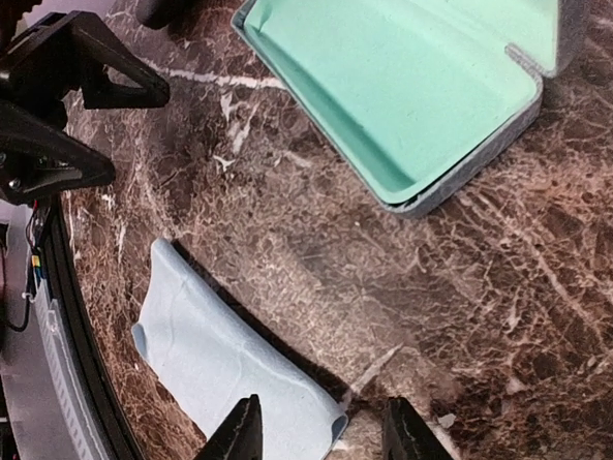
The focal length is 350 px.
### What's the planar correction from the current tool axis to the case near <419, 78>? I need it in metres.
0.04 right, 0.09 up

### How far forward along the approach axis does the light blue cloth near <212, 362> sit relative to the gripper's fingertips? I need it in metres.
0.05

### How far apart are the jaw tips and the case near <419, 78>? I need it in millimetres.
122

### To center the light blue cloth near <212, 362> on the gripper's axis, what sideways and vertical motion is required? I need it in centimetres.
5 left, 3 down

